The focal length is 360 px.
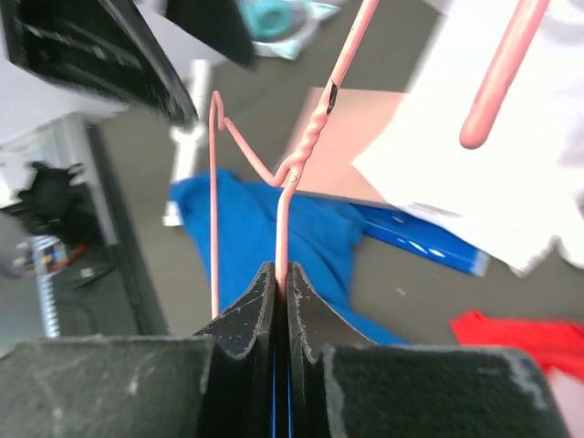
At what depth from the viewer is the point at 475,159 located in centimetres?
47.9

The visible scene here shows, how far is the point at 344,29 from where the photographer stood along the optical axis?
0.726 m

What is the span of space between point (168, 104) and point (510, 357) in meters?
0.185

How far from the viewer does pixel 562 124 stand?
39.1cm

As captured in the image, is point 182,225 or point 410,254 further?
point 182,225

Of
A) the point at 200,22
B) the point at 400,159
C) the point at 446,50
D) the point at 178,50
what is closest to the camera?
the point at 200,22

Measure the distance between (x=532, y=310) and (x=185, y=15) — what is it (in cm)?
48.6

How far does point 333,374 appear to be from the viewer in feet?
0.107

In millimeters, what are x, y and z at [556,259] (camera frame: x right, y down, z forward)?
(342, 49, 457)

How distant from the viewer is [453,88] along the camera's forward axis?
476 millimetres

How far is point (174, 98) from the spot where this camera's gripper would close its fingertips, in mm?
103

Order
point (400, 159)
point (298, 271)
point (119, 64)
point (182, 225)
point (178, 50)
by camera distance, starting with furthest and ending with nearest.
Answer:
point (178, 50)
point (182, 225)
point (400, 159)
point (119, 64)
point (298, 271)

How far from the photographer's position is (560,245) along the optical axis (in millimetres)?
453

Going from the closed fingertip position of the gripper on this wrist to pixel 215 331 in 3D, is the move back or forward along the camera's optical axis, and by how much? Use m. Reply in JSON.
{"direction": "back", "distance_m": 0.070}

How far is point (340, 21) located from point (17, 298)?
782 mm

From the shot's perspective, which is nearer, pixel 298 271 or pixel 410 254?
pixel 298 271

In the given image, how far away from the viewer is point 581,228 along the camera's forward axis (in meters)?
0.446

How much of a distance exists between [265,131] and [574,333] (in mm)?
516

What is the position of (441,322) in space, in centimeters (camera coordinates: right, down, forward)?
(18.8, 12.6, 44.7)

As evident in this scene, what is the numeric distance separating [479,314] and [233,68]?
0.623 metres

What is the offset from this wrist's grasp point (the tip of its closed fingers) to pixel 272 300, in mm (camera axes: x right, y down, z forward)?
(-2, 2, -46)

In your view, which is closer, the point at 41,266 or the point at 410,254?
the point at 410,254

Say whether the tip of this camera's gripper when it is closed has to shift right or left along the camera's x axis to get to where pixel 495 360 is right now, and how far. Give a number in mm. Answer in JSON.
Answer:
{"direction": "right", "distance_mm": 23}

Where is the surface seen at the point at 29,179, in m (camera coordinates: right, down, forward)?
(-0.347, -0.057, 0.468)

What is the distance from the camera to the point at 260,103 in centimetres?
66.9

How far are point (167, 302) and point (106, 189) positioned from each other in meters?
0.261

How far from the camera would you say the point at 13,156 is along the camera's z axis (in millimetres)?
460
